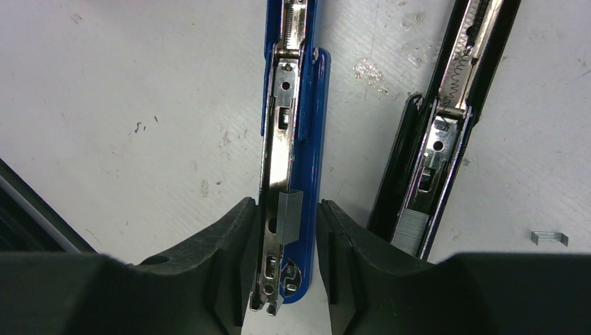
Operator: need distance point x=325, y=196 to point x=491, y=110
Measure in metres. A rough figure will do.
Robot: Close to 0.10 m.
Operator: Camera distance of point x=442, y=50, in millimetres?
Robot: Depth: 128 mm.
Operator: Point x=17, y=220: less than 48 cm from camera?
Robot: Yes.
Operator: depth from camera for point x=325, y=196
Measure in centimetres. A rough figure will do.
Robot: It's roughly 18 cm from the lens.
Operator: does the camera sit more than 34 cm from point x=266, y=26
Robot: No.
